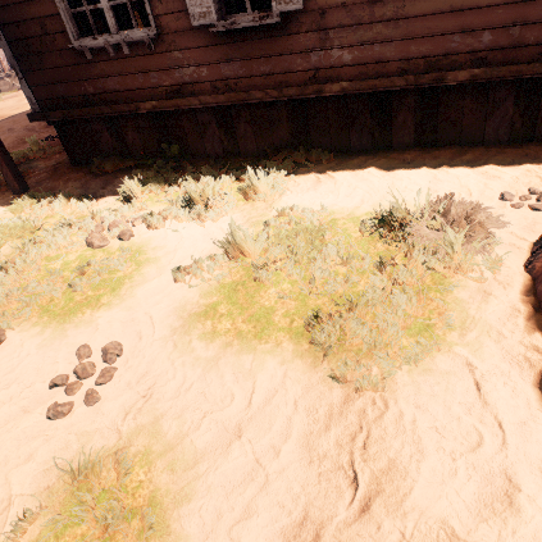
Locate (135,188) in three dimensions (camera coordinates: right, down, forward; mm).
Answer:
(-1722, -1060, 5365)

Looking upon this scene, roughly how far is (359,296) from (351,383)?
26.4 inches

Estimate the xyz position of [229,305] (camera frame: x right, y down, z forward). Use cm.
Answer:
(-32, 27, 333)

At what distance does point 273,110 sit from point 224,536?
516 centimetres

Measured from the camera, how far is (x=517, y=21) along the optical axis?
4143mm

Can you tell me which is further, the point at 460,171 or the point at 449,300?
the point at 460,171

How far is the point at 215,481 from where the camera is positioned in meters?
2.17

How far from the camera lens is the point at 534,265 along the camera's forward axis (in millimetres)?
2957

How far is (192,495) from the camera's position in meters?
2.13

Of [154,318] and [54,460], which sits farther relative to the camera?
[154,318]

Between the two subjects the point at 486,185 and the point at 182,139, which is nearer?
the point at 486,185

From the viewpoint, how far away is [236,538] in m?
1.92

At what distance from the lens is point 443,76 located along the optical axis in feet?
15.1

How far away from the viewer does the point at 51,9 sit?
5.82 m

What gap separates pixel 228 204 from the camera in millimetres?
4771

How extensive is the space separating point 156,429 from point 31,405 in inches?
40.4

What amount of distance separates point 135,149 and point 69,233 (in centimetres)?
247

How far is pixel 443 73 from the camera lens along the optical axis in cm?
458

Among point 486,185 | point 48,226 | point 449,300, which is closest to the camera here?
point 449,300

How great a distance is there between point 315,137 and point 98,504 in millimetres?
4965

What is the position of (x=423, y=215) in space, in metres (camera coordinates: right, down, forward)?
(1.33, -0.48, 3.47)

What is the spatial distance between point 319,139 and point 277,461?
464 centimetres

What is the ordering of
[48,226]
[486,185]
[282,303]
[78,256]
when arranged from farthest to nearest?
1. [48,226]
2. [78,256]
3. [486,185]
4. [282,303]
